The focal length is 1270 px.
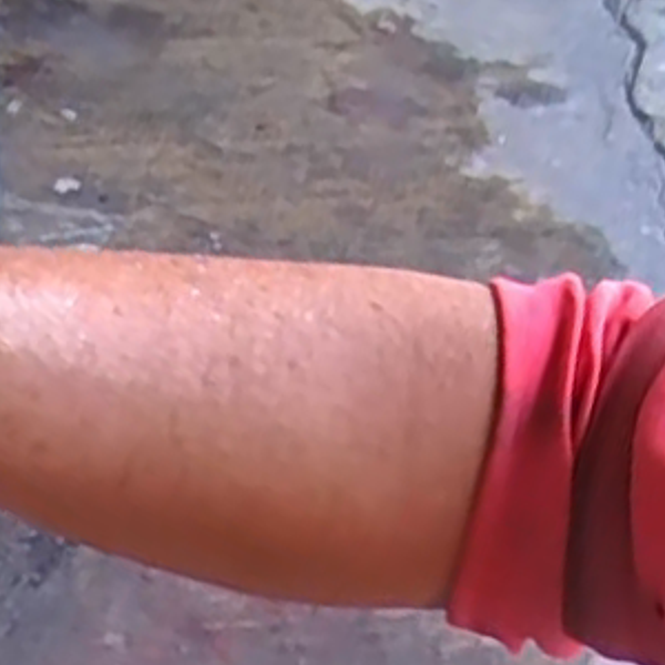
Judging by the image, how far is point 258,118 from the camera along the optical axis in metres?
1.34

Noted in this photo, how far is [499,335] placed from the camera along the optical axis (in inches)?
12.33

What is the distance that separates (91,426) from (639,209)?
3.611 ft

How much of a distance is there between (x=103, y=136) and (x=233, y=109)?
0.471 ft

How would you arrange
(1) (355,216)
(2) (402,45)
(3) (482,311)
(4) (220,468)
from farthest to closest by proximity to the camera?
(2) (402,45) > (1) (355,216) > (3) (482,311) > (4) (220,468)

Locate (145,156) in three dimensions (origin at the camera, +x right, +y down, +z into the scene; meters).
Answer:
(-0.192, -0.180, 1.289)

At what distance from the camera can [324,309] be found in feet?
1.00

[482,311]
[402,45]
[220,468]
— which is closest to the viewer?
[220,468]

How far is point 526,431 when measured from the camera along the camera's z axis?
308 mm

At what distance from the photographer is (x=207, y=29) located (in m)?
1.44

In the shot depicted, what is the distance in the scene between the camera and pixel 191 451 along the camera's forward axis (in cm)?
28.3

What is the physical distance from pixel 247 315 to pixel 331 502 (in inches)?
1.85

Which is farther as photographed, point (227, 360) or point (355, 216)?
point (355, 216)

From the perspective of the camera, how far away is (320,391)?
0.969 feet

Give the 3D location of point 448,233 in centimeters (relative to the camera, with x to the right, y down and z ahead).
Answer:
(11.4, -9.7, 124.8)

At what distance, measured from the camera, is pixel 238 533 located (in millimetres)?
296

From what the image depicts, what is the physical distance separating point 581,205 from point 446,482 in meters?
1.04

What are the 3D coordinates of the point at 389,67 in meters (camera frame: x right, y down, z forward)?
(0.063, -0.294, 1.404)

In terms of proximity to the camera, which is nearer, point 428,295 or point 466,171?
point 428,295

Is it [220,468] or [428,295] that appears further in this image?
[428,295]

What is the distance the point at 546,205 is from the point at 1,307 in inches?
42.18

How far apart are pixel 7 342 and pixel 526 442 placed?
0.12m

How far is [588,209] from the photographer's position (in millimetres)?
1301
